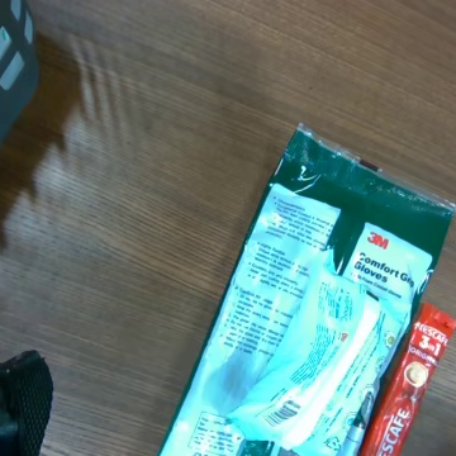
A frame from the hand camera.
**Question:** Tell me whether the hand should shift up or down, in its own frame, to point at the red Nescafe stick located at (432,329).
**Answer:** down

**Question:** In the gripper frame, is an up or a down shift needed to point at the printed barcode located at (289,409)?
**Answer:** down

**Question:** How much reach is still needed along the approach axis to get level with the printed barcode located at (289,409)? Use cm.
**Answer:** 9.8

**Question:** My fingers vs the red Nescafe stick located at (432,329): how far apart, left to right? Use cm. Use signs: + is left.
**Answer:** -11.0

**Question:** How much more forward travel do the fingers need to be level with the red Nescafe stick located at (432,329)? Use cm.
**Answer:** 16.8

